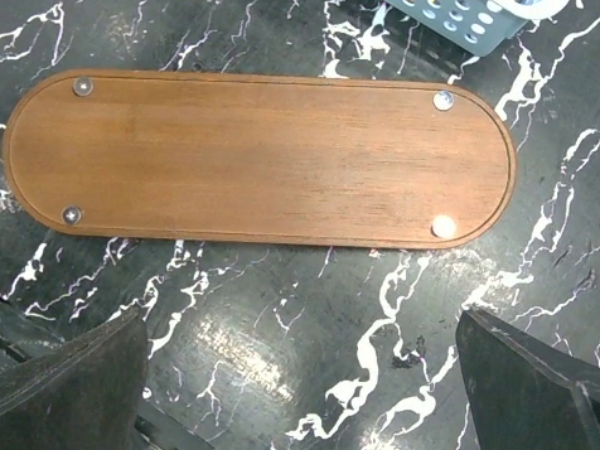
**What's the depth of pixel (275, 444) in this frame?
[A] 346 mm
[B] 1633 mm
[C] 752 mm**
A

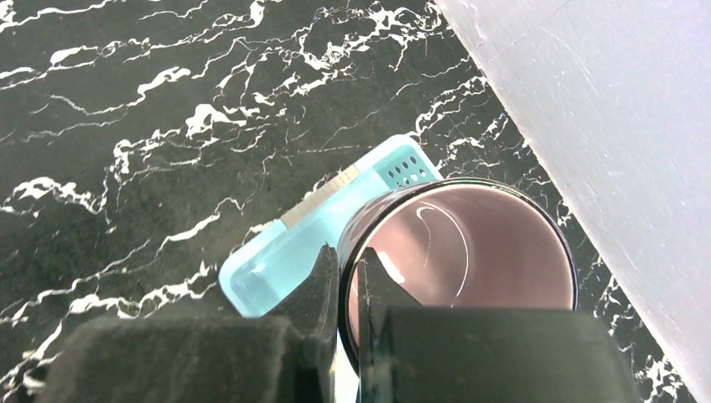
**What's the depth of pixel (170, 305) in this frame?
[A] 182 mm
[B] 322 mm**
B

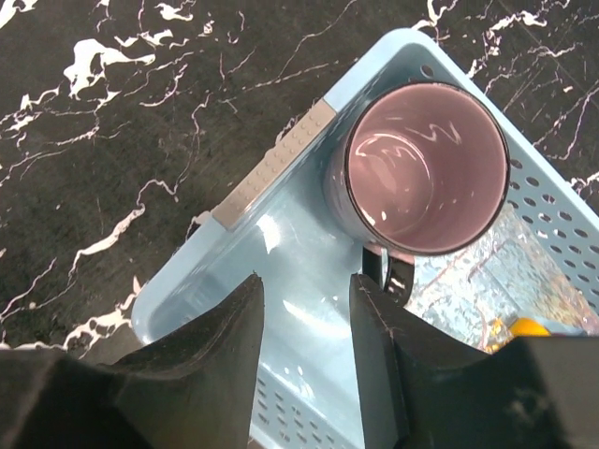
**What's the depth of pixel (169, 184) in this frame?
[A] 271 mm
[B] 133 mm**
A

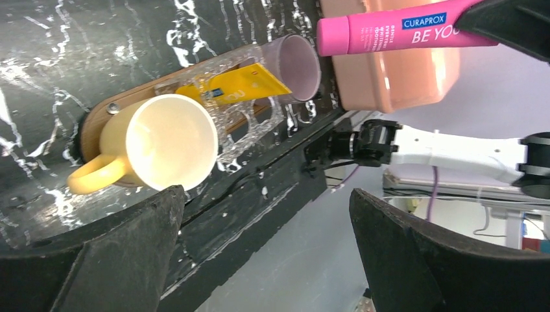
**What's the depth of pixel (346, 181) in this frame?
[A] 397 mm
[B] 1236 mm
[C] 701 mm
[D] 225 mm**
C

